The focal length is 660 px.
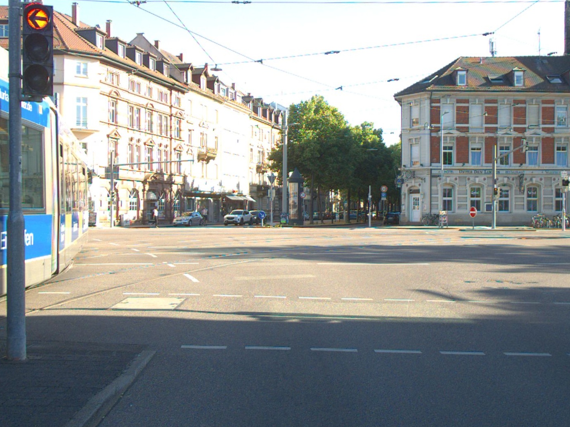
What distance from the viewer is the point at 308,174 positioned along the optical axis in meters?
73.3

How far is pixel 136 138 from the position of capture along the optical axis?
217 ft

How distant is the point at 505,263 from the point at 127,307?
11382mm

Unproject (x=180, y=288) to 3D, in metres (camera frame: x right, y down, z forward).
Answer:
(-1.80, 1.23, 11.49)

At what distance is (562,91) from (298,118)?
25813 millimetres

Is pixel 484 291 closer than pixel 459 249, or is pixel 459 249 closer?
pixel 484 291

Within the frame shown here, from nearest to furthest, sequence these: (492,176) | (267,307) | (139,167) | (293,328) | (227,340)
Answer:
(227,340) → (293,328) → (267,307) → (492,176) → (139,167)

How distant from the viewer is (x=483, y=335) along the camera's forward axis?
7916mm

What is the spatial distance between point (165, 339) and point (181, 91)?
70450 mm

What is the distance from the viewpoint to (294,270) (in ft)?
49.6

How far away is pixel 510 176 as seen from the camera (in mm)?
57755

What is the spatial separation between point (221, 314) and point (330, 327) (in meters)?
1.59

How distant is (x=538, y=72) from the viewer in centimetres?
5999

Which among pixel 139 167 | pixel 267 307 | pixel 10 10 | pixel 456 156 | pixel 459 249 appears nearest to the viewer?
pixel 10 10

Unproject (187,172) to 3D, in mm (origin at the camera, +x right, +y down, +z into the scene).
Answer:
(-11315, -4501, 77400)

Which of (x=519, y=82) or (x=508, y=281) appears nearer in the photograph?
(x=508, y=281)

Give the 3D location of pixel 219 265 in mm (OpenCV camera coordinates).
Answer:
(-1548, 1177, 15693)

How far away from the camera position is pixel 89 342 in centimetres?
709

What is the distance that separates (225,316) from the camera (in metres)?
8.76

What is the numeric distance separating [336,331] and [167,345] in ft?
6.71

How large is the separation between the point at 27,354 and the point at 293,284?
689 centimetres

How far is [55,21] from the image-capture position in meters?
6.19

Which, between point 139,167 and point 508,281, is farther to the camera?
point 139,167
